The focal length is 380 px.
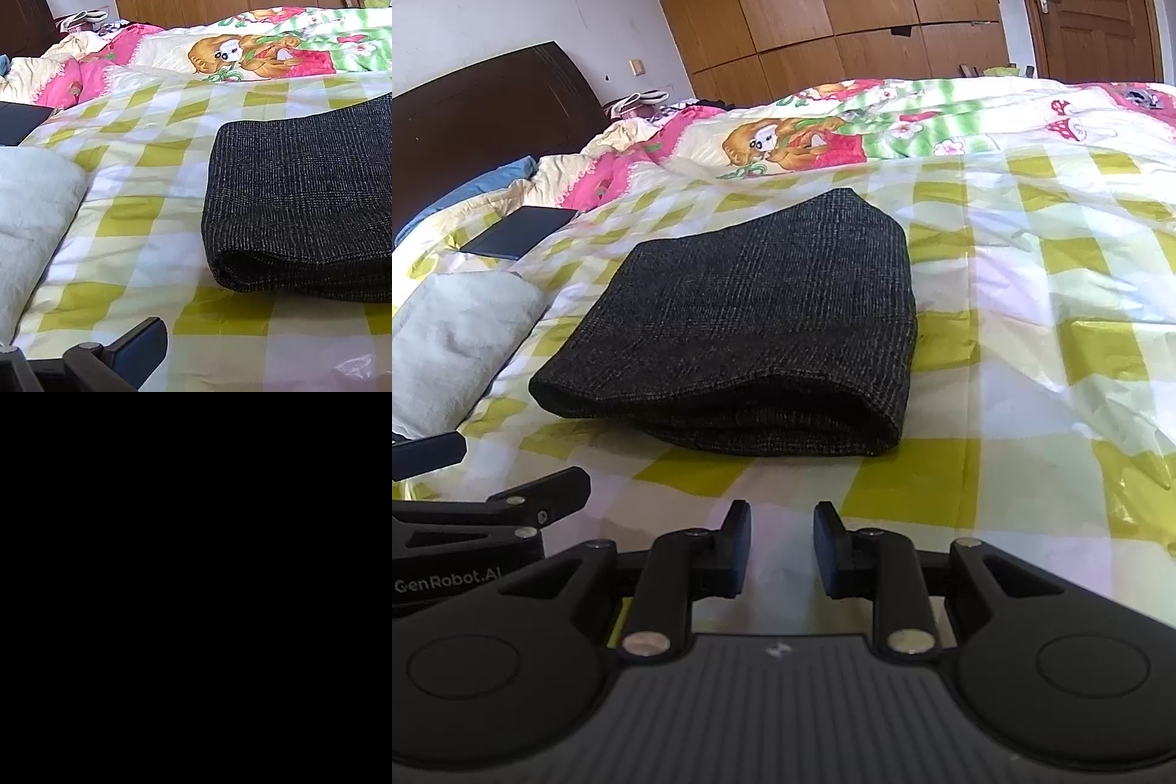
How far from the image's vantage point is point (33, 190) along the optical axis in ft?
1.186

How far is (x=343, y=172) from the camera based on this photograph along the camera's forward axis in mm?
270

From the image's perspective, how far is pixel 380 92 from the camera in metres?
0.460

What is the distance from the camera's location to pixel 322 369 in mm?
165

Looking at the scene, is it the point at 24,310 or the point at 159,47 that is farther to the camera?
the point at 159,47

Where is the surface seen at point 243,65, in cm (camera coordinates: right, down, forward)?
(8.8, -26.6, 73.3)

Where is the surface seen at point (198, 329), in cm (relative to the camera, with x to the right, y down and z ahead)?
(0.0, 7.7, 21.1)

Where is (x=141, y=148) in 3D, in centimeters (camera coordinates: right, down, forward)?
(-6.7, -5.6, 45.0)

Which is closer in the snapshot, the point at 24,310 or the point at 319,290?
the point at 319,290

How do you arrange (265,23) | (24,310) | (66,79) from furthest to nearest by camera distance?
(265,23), (66,79), (24,310)

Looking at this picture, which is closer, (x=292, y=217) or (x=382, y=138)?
(x=292, y=217)

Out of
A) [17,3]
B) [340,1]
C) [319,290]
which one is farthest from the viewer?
[340,1]

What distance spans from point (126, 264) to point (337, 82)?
1.398ft

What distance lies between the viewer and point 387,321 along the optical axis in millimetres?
180

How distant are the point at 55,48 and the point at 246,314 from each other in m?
1.307

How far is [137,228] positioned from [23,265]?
0.107 metres

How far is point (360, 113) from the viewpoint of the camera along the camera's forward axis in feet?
1.058

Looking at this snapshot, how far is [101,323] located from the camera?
0.781 ft

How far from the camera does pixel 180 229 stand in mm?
310

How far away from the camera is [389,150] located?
0.941ft

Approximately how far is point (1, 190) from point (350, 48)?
0.629 m

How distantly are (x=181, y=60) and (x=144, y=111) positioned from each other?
0.360 m

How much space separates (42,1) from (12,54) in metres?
0.369
